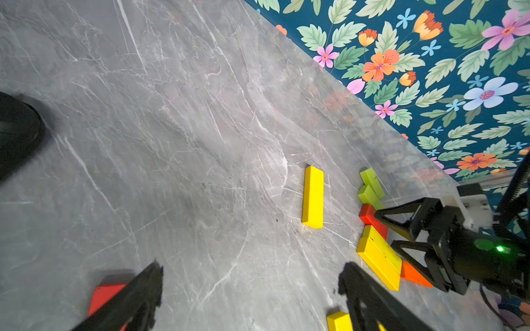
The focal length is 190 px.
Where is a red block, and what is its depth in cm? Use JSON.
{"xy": [367, 214], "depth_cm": 34.2}
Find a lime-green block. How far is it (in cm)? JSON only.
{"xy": [368, 176], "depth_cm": 37.7}
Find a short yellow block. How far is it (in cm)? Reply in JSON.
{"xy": [341, 319], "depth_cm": 24.6}
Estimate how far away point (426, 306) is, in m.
0.35
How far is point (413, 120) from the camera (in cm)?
52.9
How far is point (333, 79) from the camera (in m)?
0.48
